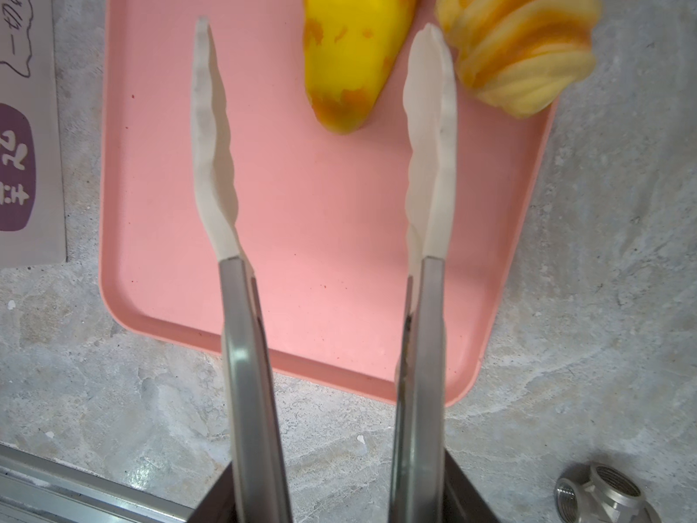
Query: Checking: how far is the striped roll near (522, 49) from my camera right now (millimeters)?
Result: 130 mm
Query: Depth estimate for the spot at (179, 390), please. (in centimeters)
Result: 22.4 cm
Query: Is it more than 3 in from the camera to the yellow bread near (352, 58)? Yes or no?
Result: yes
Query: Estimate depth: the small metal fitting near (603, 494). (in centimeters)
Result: 17.4 cm
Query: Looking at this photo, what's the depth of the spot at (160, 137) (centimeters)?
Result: 20.3 cm
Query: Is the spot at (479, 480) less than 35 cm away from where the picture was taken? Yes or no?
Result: yes
